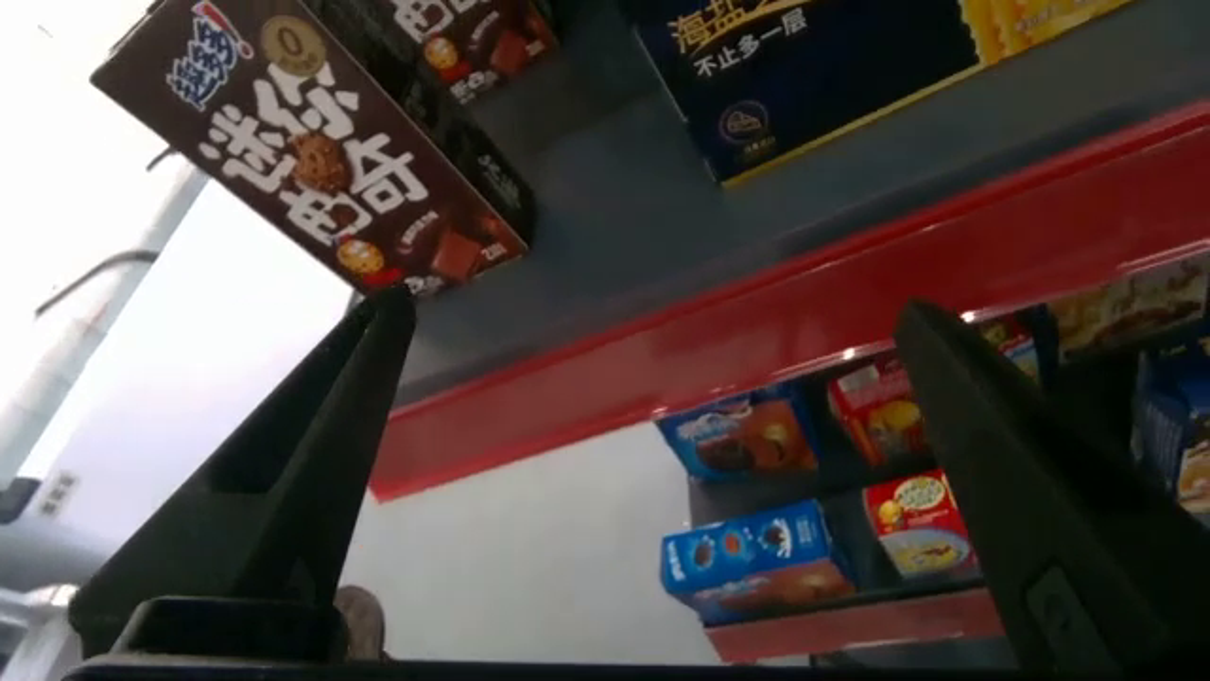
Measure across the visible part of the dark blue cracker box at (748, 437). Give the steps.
Physical size: about 12.6 cm
Edge pixels: (680, 455), (808, 423)
Apparent size = sqrt((808 - 680)^2 + (455 - 423)^2) = 132 px
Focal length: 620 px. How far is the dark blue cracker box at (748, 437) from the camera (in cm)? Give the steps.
Depth = focal length * physical size / apparent size = 620 * 12.6 / 132 = 59.2 cm
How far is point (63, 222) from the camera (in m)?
2.00
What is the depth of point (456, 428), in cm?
26.2
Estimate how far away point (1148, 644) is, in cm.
6.7
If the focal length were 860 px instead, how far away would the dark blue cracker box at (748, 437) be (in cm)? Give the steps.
Depth = focal length * physical size / apparent size = 860 * 12.6 / 132 = 82.1 cm
